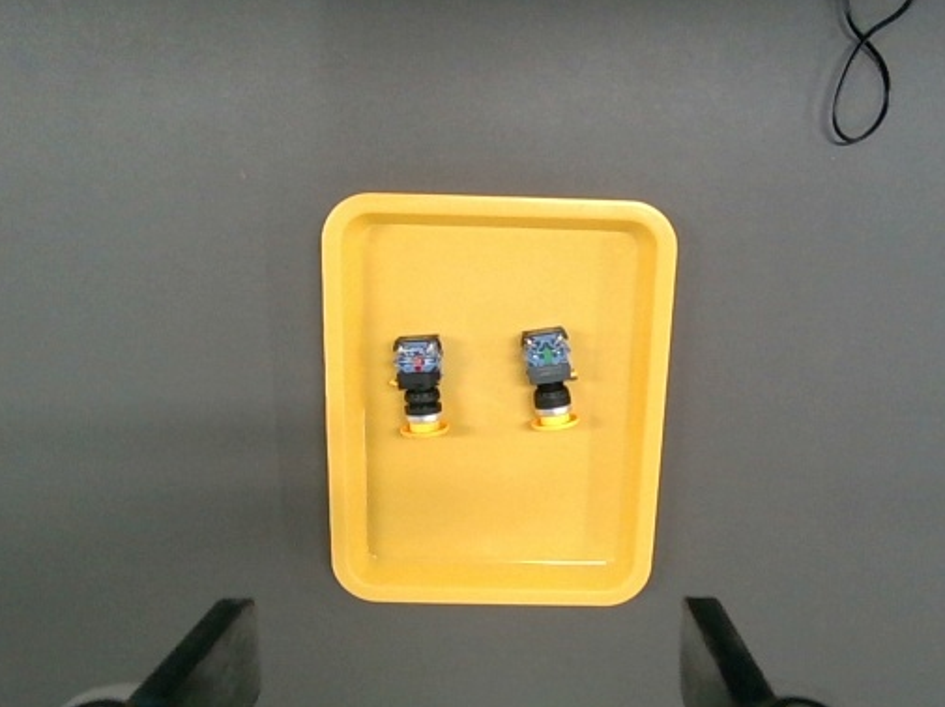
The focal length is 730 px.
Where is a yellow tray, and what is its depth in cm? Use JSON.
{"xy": [494, 511], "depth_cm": 61.7}
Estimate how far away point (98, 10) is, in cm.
52.6
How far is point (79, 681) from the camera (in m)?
0.65
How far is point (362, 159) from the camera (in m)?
0.55
